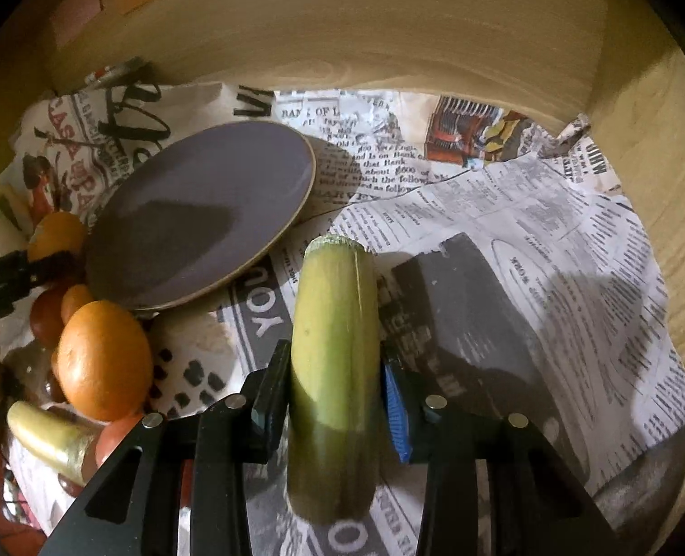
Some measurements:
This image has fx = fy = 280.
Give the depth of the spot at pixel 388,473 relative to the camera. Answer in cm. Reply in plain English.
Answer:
The scene depth at the spot at pixel 388,473 is 9.4cm.
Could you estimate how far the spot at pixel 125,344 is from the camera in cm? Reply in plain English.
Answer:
The estimated depth of the spot at pixel 125,344 from the camera is 9.6cm.
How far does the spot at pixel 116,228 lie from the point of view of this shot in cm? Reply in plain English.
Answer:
Measured from the camera, the spot at pixel 116,228 is 17.3cm away.
